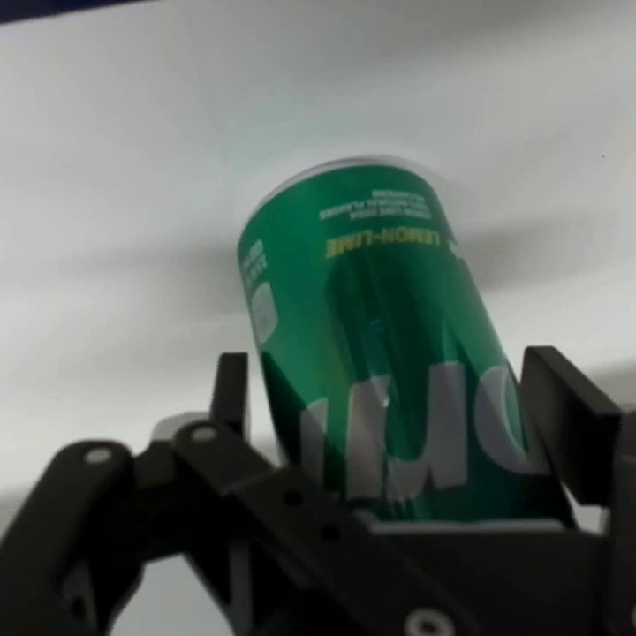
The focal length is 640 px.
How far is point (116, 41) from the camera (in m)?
0.123
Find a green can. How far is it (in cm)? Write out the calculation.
Position in the image: (378, 309)
Edges: (272, 415), (494, 327)
Size in pixels = √((494 − 272)² + (415 − 327)²) = 239 px
True size ≈ 5.5 cm
Depth = focal length × true size ÷ size in pixels = 640 × 5.5 ÷ 239 = 14.7 cm
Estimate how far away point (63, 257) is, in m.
0.173
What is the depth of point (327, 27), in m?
0.130
